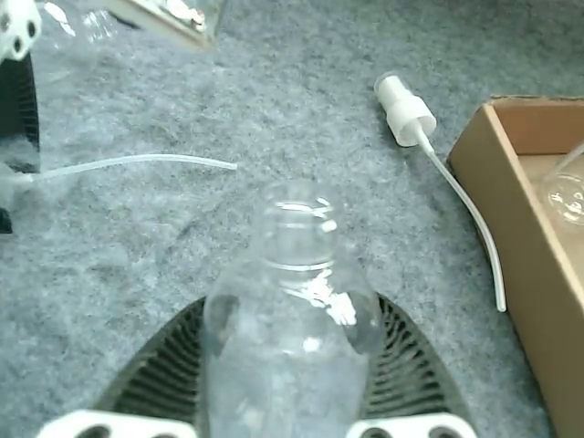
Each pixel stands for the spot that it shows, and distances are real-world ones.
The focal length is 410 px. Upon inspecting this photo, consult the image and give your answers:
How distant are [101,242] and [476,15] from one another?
0.303 m

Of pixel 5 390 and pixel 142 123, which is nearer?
pixel 5 390

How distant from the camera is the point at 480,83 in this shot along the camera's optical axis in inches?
10.75

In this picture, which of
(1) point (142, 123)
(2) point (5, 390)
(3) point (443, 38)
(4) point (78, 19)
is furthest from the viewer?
(3) point (443, 38)

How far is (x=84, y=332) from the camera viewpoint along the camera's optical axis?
16.1 cm

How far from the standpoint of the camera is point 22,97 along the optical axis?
0.549ft

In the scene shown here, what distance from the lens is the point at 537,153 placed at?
0.244 meters

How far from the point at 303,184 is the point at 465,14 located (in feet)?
0.682

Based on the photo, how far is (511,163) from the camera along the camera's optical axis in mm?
183

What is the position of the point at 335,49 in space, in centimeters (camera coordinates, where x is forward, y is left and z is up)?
(26.7, -2.1, 11.0)

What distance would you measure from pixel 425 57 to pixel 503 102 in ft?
0.300

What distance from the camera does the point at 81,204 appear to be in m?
0.186

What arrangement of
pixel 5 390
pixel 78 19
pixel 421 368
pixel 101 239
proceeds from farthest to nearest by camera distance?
1. pixel 78 19
2. pixel 101 239
3. pixel 5 390
4. pixel 421 368

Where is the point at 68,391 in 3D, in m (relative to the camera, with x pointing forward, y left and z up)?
(0.151, 0.085, -0.063)

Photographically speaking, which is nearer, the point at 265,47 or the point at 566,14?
the point at 265,47

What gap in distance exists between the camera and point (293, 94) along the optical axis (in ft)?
0.790

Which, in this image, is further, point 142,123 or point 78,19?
point 78,19

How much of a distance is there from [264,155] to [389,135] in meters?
0.074

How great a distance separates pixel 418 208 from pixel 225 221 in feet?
0.323

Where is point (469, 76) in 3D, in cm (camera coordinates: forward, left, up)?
(27.5, -11.1, 9.5)

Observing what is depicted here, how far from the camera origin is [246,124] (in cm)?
22.4

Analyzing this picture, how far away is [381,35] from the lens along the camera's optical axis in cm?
28.2

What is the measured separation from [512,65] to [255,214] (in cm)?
21.9
